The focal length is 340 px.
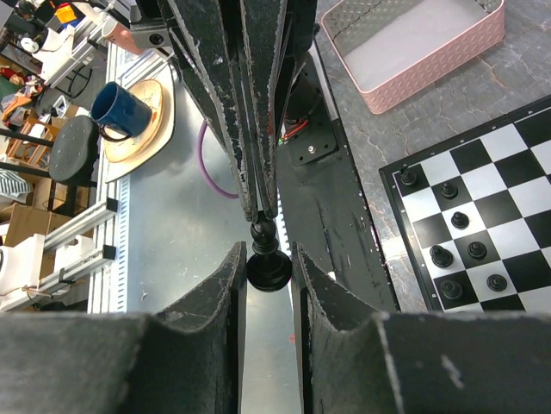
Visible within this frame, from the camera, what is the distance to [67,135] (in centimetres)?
145.7

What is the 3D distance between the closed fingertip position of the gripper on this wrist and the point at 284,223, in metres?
0.32

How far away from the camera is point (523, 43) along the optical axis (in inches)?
14.70

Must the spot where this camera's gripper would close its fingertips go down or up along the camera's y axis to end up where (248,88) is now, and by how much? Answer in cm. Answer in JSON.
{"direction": "up", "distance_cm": 5.5}

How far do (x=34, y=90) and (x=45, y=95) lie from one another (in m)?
0.24

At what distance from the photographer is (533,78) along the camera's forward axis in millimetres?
357

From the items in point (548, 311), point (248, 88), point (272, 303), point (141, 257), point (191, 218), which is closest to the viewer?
point (248, 88)

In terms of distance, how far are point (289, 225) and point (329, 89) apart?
0.703 feet

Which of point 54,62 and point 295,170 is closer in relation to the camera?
point 295,170

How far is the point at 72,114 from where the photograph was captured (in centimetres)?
276.5

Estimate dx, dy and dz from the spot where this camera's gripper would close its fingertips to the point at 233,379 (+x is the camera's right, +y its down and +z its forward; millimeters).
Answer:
(-9, 30, -55)

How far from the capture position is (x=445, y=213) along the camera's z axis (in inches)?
13.79

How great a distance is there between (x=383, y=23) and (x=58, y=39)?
1.17 metres

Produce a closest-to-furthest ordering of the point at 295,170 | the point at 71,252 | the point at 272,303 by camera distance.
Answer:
1. the point at 272,303
2. the point at 295,170
3. the point at 71,252

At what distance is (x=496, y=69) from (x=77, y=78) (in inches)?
145.02

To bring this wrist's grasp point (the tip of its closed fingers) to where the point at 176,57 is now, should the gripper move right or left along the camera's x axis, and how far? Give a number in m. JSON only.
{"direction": "left", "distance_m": 0.039}

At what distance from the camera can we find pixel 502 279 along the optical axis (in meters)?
0.30

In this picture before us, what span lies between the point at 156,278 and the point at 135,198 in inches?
7.61

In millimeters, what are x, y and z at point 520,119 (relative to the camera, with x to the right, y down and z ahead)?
(250, -89, 338)

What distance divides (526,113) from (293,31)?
314 mm

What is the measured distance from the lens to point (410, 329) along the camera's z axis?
1.36 inches

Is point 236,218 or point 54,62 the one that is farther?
point 54,62

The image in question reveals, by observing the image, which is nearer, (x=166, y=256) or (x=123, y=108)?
(x=166, y=256)

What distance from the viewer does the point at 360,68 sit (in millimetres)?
485

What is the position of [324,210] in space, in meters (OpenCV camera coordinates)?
(0.066, 0.003, 0.447)

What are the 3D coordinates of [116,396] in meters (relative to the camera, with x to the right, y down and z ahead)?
(-0.015, 0.018, 0.032)

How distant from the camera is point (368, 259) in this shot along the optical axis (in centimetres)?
39.7
